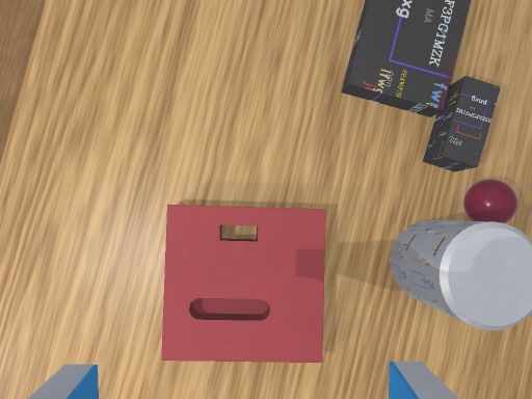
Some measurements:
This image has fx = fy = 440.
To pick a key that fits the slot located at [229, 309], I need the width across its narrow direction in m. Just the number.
0.02
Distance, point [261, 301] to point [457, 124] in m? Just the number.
0.23
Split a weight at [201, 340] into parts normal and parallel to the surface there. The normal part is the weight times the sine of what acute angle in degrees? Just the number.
90
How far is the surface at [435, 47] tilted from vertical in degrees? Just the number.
90
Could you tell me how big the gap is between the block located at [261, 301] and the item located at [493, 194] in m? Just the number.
0.13
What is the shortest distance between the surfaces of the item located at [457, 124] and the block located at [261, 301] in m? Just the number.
0.11
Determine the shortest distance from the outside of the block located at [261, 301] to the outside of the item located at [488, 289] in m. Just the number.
0.07
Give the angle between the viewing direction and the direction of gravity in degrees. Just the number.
3
